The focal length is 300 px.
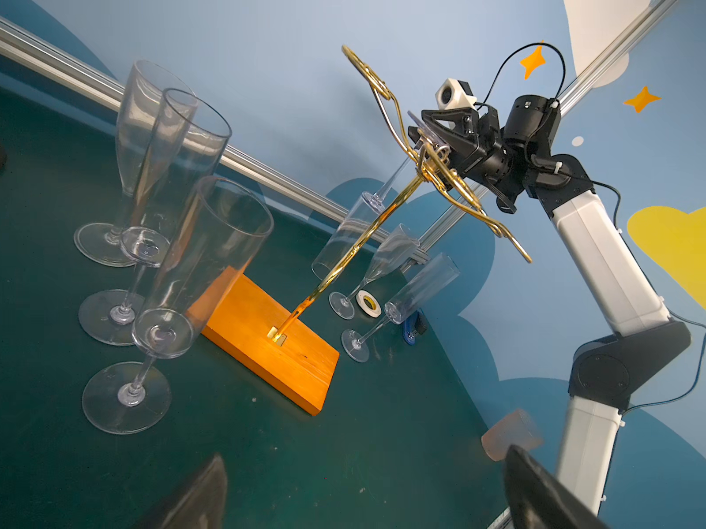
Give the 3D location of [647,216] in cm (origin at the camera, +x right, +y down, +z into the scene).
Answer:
(65.9, -9.8, 65.2)

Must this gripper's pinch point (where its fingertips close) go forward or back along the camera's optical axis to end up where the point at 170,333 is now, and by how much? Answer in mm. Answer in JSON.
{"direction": "forward", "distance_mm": 132}

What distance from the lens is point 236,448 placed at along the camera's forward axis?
0.314 meters

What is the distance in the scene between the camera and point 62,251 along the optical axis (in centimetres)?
33.9

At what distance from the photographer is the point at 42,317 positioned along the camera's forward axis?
0.286 meters

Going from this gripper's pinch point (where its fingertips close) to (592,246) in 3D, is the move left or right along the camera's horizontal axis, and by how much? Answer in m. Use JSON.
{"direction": "right", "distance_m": 0.311}

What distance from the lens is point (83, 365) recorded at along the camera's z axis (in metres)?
0.280

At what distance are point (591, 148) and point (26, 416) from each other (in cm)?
108.5

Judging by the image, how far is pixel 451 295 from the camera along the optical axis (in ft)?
3.050

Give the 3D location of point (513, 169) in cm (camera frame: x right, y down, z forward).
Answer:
(24.1, -12.9, 44.8)

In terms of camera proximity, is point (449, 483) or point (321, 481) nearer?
point (321, 481)

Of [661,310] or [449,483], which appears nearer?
[661,310]

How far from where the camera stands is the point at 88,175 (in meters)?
0.430

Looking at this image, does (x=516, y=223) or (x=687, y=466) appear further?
(x=516, y=223)

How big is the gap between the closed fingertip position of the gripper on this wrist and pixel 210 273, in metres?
0.154

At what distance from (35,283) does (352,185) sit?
0.614 m

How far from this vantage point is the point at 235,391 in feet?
1.168

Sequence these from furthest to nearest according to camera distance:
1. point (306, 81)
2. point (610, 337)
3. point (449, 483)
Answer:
1. point (306, 81)
2. point (449, 483)
3. point (610, 337)

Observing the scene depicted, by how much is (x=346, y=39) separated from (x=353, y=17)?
1.15 inches

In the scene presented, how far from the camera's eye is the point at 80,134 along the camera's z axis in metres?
0.472

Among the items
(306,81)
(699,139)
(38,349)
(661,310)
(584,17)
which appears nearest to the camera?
(38,349)

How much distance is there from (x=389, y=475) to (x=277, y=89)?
2.110 ft

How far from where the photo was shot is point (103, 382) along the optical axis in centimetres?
27.9

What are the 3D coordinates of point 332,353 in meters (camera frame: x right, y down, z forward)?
(-0.033, 0.141, 0.485)

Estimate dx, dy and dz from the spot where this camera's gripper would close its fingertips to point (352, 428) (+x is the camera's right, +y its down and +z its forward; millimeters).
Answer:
(-3, 177, 347)

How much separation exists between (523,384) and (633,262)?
1.586ft

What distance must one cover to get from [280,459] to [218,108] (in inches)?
21.40
